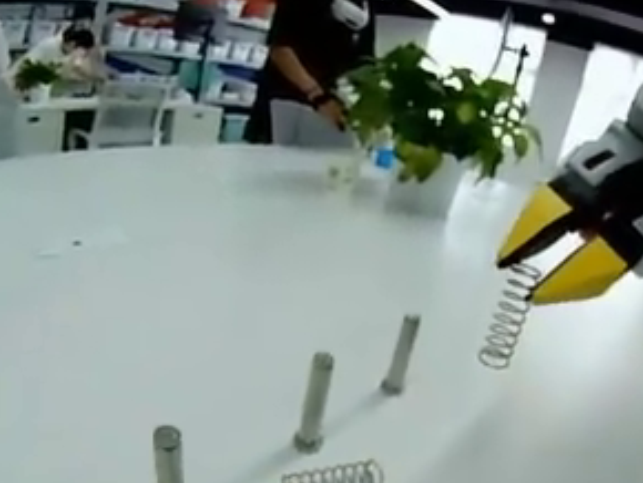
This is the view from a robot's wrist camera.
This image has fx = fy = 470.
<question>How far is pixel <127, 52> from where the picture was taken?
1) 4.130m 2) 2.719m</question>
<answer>1) 4.130m</answer>
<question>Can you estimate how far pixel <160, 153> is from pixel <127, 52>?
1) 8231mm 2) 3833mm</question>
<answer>2) 3833mm</answer>
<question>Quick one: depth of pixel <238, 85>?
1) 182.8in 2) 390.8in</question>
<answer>1) 182.8in</answer>
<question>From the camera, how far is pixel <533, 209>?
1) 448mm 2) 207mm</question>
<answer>2) 207mm</answer>
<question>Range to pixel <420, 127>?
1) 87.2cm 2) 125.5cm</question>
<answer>1) 87.2cm</answer>
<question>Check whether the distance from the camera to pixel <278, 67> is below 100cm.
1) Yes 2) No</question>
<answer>2) No</answer>
